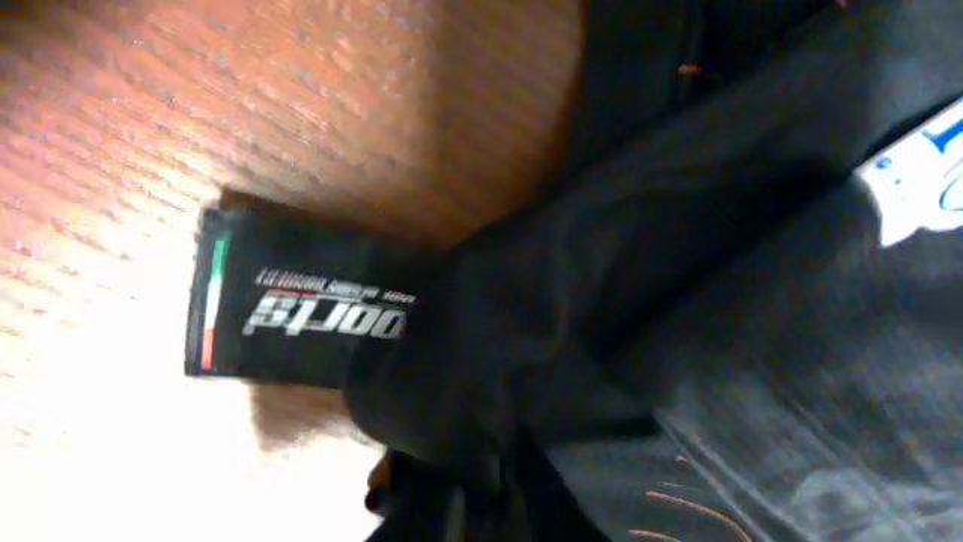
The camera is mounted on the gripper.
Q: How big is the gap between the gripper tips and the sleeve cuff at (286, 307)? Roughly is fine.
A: From the end effector fingertips to the sleeve cuff at (286, 307) it is 0.04 metres.
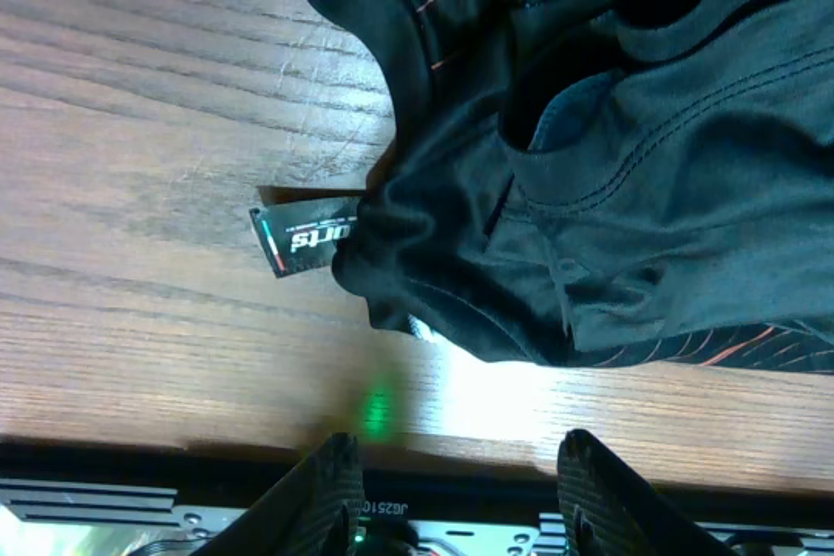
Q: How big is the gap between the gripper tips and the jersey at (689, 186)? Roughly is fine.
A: From the end effector fingertips to the jersey at (689, 186) it is 0.10 metres.
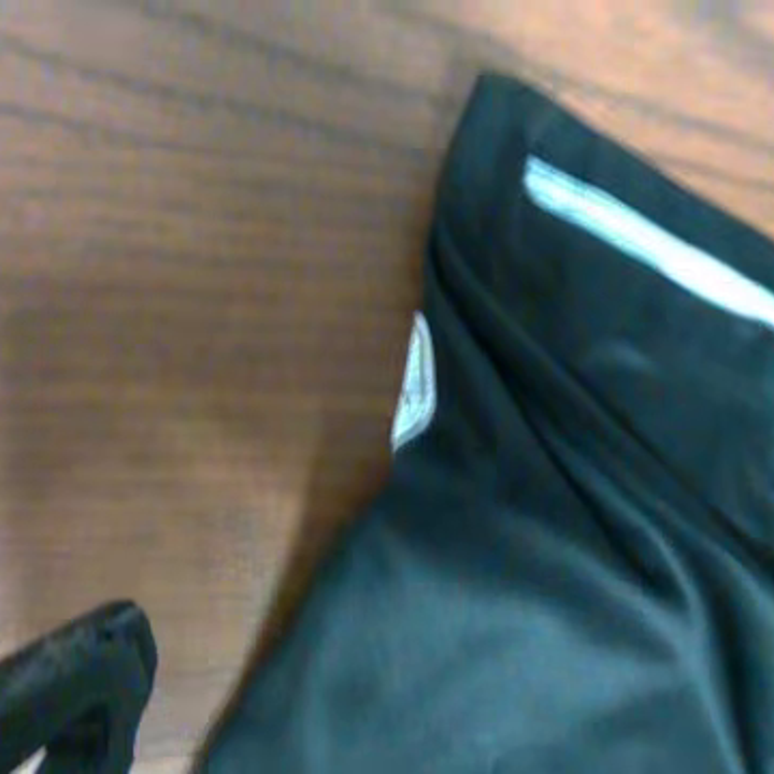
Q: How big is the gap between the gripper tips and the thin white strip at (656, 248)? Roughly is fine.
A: From the end effector fingertips to the thin white strip at (656, 248) it is 0.12 metres.
